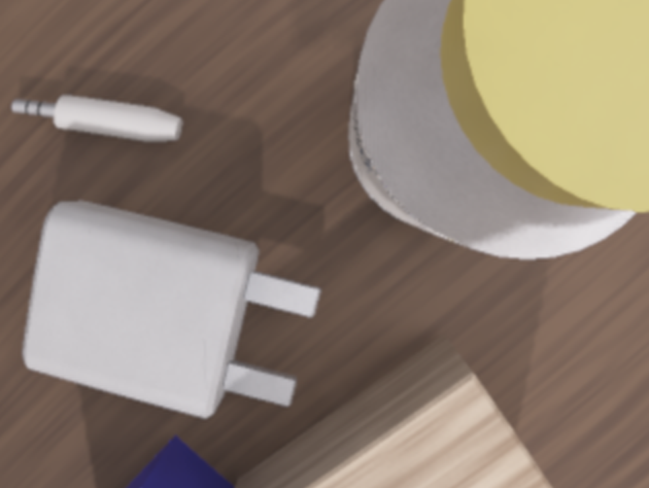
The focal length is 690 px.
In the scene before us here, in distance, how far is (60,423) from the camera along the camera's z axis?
0.174 metres

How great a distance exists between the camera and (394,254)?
0.169 meters

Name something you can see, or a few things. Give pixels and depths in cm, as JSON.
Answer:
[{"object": "bottle", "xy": [563, 73], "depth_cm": 5.3}, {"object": "block", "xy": [394, 480], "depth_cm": 13.3}, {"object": "plug", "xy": [151, 309], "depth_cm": 14.5}]

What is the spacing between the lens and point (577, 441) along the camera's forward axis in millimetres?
172

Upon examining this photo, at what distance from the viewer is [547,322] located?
0.557ft
